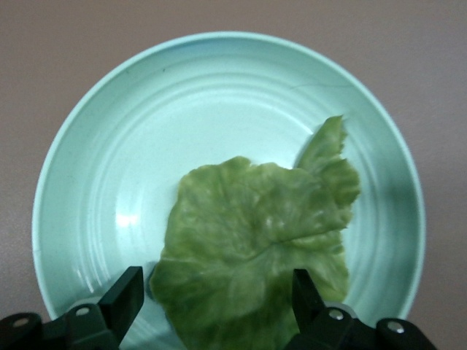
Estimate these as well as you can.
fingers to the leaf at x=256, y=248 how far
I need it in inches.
Around 1.4 inches
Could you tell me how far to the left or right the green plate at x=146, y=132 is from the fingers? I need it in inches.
Left: 1.6 inches
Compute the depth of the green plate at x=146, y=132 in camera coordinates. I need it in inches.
Around 6.3 inches
